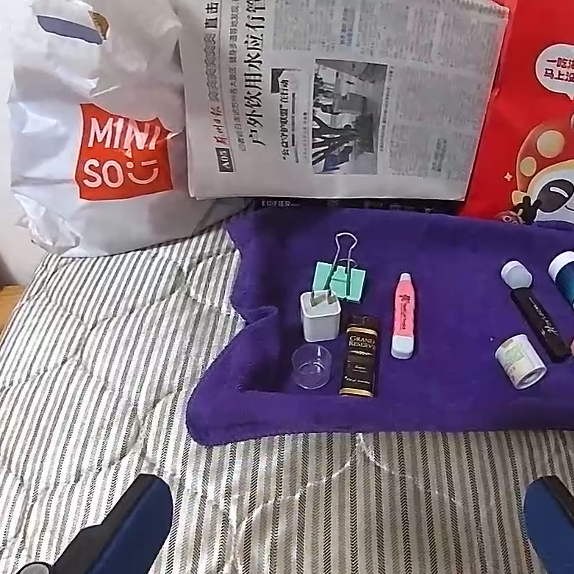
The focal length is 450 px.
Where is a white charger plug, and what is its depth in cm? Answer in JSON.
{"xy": [320, 316], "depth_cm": 32.4}
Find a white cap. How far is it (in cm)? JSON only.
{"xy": [517, 273], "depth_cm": 38.6}
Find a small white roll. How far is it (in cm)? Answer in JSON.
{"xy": [519, 361], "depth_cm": 31.4}
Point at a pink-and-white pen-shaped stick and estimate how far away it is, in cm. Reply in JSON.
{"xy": [404, 314], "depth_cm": 35.1}
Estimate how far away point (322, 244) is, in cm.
40.2
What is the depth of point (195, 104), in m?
0.283
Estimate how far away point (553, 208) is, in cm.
40.7
